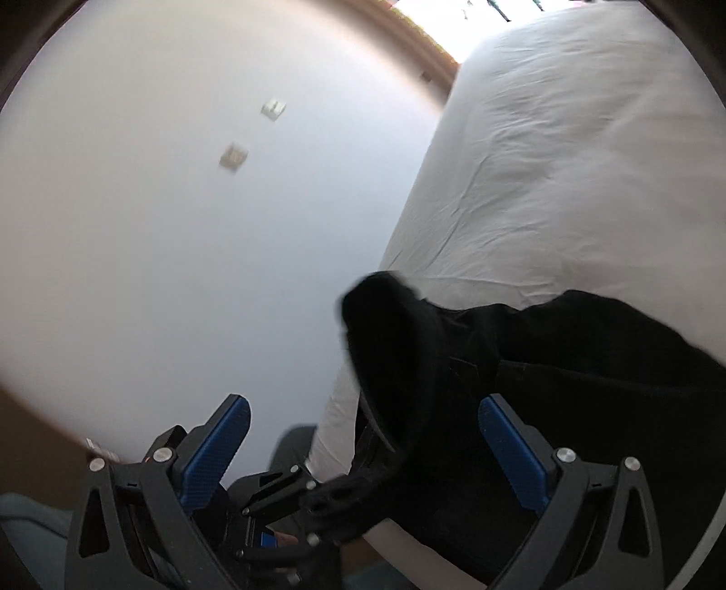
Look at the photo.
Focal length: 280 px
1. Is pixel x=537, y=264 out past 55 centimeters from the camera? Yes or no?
No
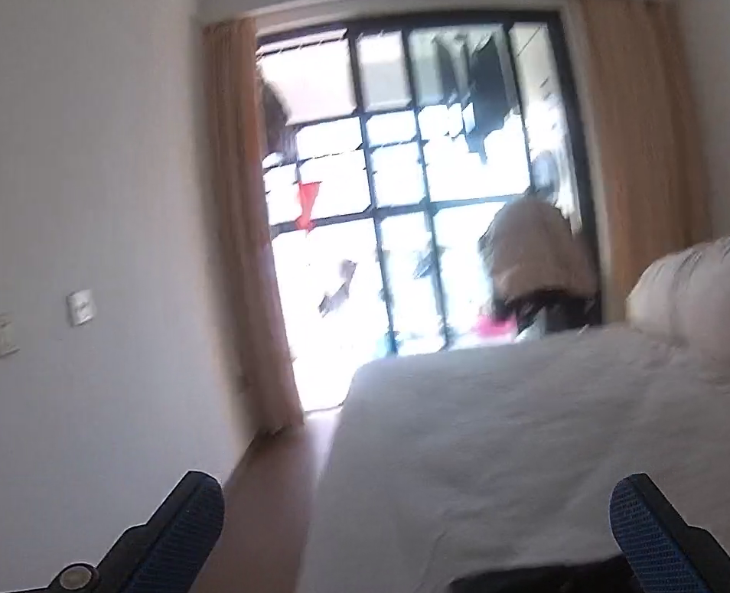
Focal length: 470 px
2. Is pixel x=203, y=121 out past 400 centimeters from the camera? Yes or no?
No
